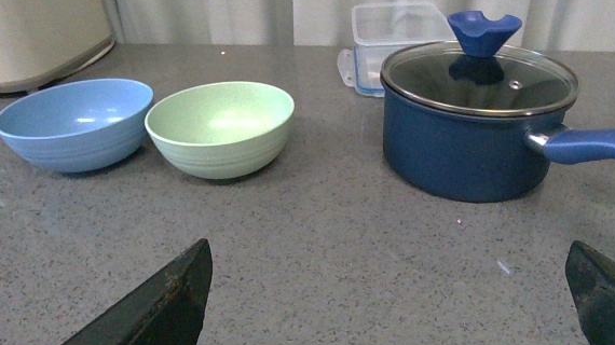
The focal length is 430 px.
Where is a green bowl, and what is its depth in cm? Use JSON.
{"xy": [217, 130], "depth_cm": 44.7}
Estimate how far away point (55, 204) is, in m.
0.36
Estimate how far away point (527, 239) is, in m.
0.32
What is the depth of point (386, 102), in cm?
38.7
